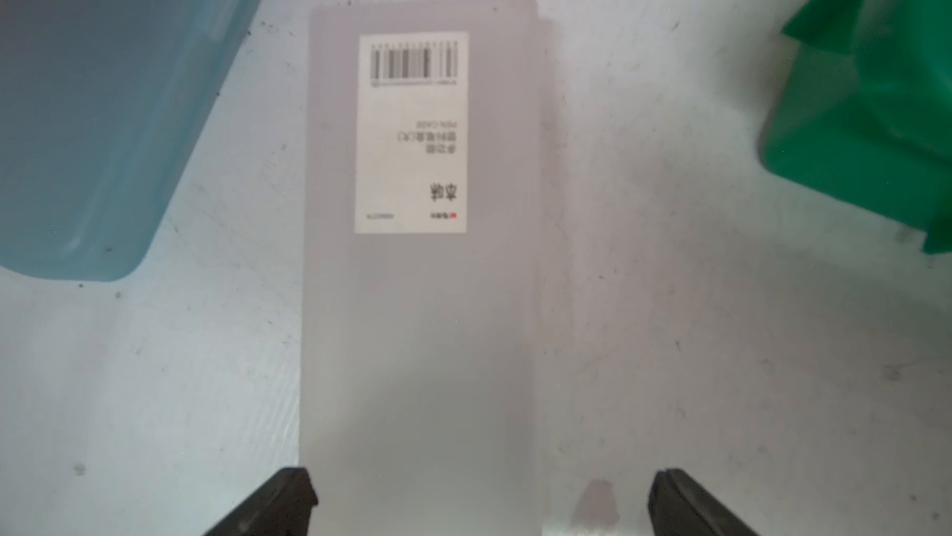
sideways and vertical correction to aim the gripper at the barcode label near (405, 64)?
29 millimeters left, then 97 millimeters up.
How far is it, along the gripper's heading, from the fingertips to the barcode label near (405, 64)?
66 millimeters.
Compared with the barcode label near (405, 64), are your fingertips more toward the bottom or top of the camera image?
Bottom.
